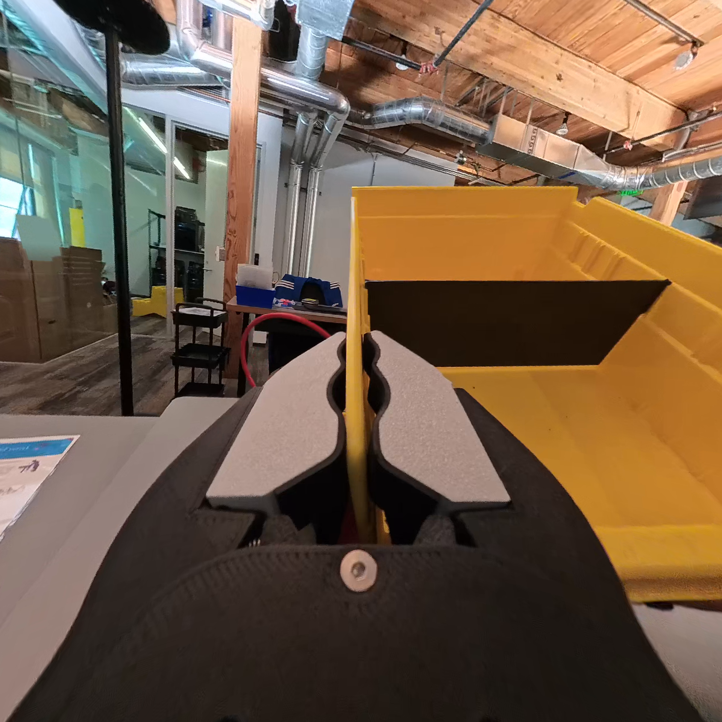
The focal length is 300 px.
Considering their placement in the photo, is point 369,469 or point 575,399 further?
point 575,399

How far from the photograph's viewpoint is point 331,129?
3037 millimetres

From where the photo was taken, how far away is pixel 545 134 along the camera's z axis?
3.281 meters

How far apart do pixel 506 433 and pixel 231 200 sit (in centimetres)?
287.9

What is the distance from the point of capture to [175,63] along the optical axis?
8.794ft

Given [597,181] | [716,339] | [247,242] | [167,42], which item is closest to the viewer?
[716,339]

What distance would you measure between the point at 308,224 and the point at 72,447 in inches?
168.96

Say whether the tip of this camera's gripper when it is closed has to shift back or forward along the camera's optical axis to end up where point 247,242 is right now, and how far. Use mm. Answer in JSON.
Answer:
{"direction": "forward", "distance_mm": 2388}

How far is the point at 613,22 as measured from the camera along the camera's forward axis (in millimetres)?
2559

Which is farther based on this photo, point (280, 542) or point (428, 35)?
point (428, 35)

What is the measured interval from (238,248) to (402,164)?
3.279 meters

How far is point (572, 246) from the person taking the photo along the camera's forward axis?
10.32 inches

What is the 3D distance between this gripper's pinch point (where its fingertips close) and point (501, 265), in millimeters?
233

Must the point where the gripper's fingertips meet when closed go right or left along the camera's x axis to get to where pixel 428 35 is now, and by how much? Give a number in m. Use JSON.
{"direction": "right", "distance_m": 0.568}

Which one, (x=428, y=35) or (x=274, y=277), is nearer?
(x=428, y=35)

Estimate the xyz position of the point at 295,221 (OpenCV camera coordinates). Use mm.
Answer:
(-900, -1928, 4180)

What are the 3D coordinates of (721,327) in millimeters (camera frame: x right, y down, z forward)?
(191, -18, 161)

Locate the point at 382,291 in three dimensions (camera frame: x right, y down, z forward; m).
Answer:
(0.013, -0.044, 0.189)

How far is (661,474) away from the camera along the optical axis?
0.174 meters

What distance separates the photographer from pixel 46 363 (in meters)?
2.485

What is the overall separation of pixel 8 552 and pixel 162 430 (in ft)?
0.725

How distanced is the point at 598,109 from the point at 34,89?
606.3cm

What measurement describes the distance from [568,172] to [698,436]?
182.55 inches

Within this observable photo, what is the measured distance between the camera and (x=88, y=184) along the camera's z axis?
154.71 inches

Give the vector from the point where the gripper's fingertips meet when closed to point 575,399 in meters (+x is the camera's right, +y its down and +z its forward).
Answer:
(0.149, 0.037, 0.069)

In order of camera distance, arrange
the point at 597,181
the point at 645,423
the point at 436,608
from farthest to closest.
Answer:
the point at 597,181 → the point at 645,423 → the point at 436,608

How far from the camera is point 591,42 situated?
9.085ft
